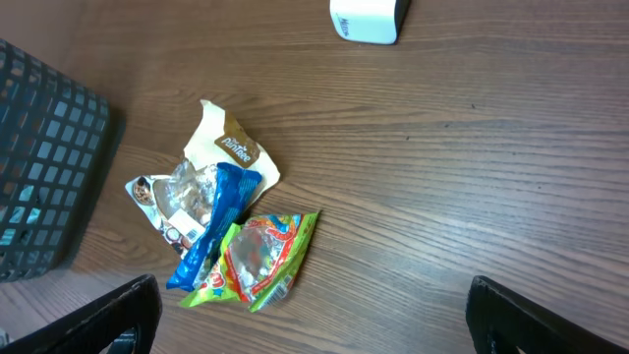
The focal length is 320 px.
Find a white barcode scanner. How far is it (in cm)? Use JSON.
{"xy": [368, 20], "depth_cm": 40.0}
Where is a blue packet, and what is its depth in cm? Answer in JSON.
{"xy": [237, 180], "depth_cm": 44.7}
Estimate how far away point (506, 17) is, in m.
0.373
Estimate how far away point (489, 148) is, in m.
0.347
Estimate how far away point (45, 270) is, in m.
0.561
